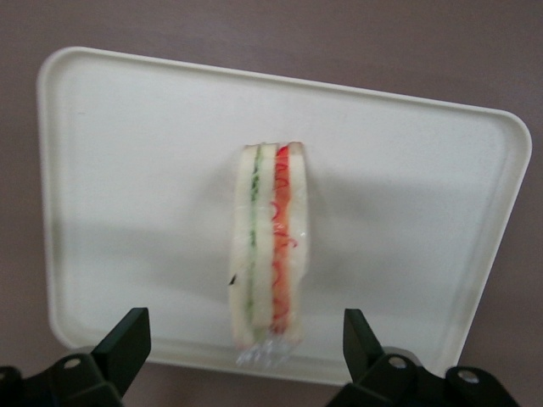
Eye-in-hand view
the sandwich at (271, 246) width estimate:
5.2 centimeters.
the sandwich at (271, 246) distance from the tray at (128, 170):
14.2 centimeters.
the sandwich at (271, 246) estimated length:
14.8 centimeters.
the tray at (128, 170) size along longest axis:
38.6 centimeters.
further back: the tray at (128, 170) or the sandwich at (271, 246):
The tray.
